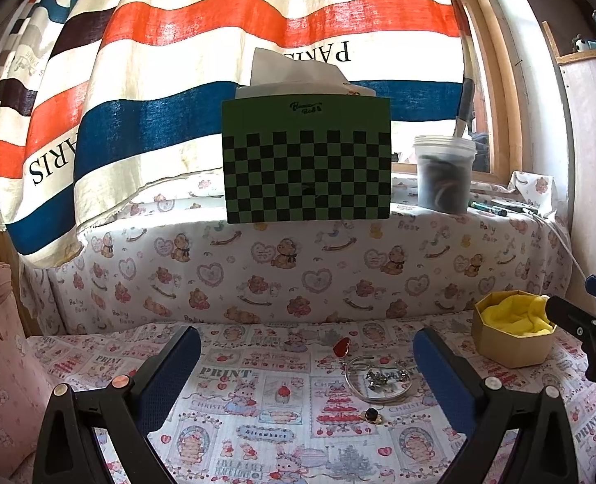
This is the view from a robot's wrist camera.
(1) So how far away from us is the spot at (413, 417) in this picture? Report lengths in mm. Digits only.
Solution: 158
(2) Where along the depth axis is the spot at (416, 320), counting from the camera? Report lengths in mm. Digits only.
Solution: 300
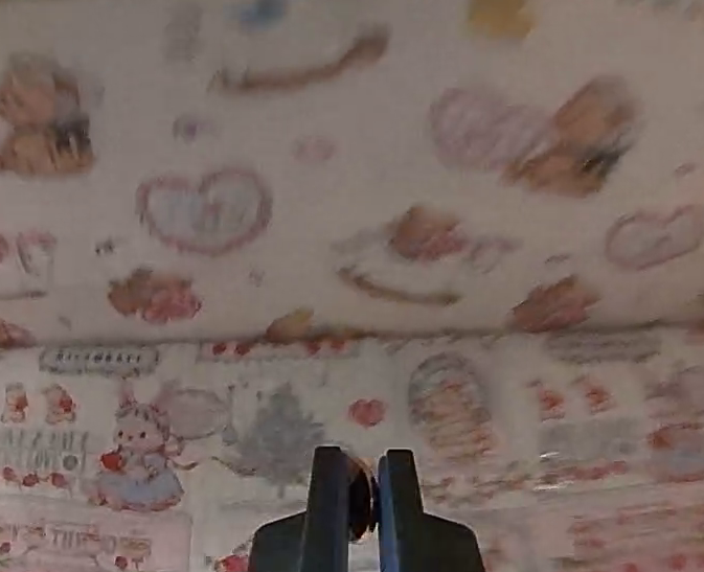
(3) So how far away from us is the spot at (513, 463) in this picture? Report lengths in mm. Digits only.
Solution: 187
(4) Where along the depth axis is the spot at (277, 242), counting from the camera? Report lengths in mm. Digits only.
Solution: 178
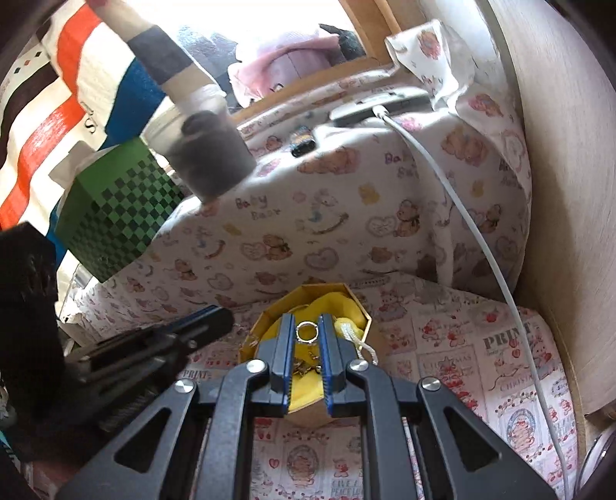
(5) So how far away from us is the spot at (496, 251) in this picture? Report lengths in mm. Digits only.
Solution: 207
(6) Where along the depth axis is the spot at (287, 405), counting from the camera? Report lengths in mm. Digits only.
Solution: 65
